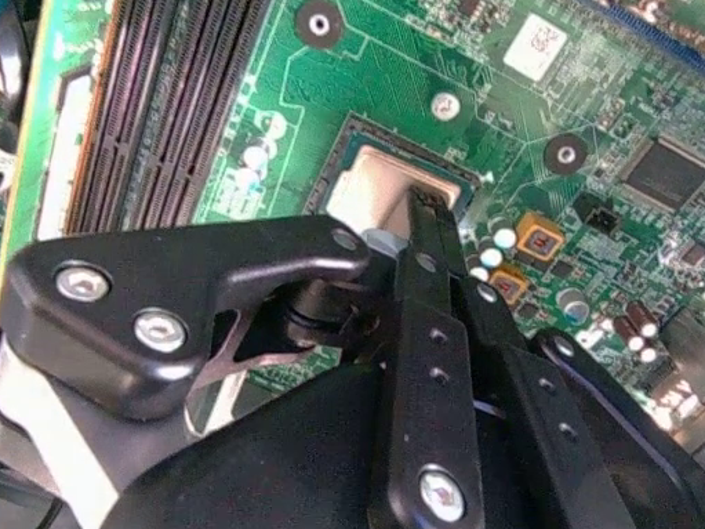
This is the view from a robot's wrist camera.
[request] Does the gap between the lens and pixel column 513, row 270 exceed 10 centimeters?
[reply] yes
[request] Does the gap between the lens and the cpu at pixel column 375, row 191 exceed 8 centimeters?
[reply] yes
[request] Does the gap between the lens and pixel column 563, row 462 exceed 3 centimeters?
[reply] yes
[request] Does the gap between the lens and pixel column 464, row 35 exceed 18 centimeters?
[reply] no
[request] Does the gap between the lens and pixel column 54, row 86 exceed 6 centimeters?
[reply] yes
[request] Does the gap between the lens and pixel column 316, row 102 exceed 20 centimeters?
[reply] no
